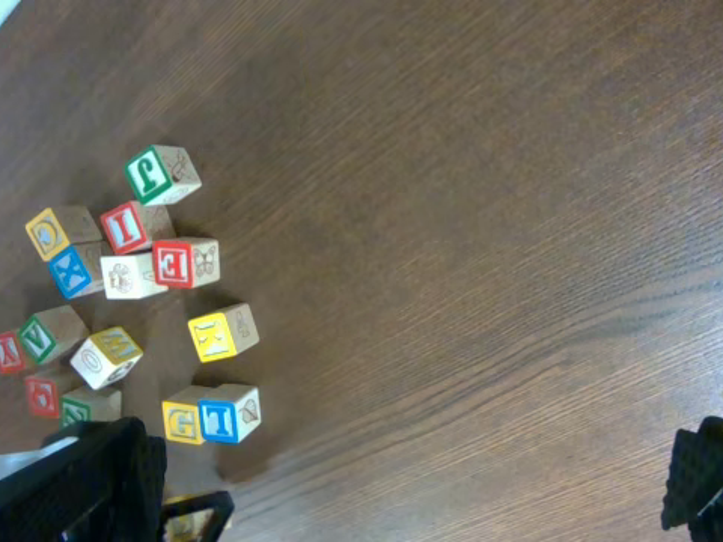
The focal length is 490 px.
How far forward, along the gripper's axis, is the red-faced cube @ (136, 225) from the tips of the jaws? Approximately 23.7 centimetres.
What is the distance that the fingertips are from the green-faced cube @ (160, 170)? About 28.4 centimetres.
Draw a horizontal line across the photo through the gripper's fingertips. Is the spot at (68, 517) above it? No.
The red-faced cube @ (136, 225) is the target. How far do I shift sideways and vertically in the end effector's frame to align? Go 17.4 centimetres left and 3.7 centimetres down.
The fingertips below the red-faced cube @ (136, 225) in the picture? Yes.
